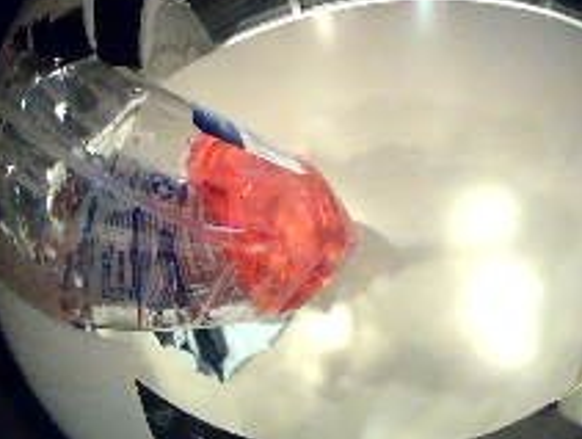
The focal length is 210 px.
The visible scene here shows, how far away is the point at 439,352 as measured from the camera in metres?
0.17

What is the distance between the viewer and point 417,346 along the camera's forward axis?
0.601 ft

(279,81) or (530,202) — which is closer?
(530,202)

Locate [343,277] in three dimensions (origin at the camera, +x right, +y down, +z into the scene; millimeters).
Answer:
(59, 70, 241)

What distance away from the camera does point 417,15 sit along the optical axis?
0.32 meters

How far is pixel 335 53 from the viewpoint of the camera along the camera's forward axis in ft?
1.21

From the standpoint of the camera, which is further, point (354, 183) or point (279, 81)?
point (279, 81)

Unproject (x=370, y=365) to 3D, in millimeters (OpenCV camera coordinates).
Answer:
(78, 169, 199)

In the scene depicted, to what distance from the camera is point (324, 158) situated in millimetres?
297

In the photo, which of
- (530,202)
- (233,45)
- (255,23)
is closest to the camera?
(530,202)

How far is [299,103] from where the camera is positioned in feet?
1.16

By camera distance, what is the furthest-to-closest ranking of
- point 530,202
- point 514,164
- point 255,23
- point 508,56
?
point 255,23
point 508,56
point 514,164
point 530,202

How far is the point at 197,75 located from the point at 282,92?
405 mm

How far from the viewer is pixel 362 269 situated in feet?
0.77

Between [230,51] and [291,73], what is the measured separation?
0.34 meters

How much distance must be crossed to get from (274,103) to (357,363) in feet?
1.44

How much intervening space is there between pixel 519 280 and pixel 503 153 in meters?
0.18

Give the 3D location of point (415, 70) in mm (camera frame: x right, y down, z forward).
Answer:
(220, -281, 280)

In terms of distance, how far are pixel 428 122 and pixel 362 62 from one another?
0.21 m

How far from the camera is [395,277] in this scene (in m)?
0.21

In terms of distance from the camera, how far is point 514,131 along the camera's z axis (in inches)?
7.00

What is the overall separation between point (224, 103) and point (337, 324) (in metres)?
0.49

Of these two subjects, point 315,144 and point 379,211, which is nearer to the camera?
point 379,211
